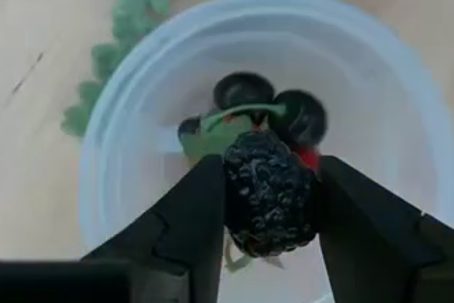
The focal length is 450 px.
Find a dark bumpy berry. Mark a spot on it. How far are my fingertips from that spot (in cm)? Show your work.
Where the fingertips would meet: at (268, 180), depth ~ 11.0 cm
Dark bumpy berry: at (270, 181), depth ~ 9.7 cm
Forward = object depth - fingertip depth = 9.7 - 11.0 = -1.3 cm
Right of the fingertips ~ -0.1 cm
Down from the fingertips ~ -0.2 cm
Straight-line distance = sqrt(forward**2 + right**2 + down**2) = sqrt((-1.3)**2 + (-0.1)**2 + (-0.2)**2) = 1.3 cm
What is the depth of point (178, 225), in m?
0.071
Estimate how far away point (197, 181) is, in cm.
8.9
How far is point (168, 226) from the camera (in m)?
0.070
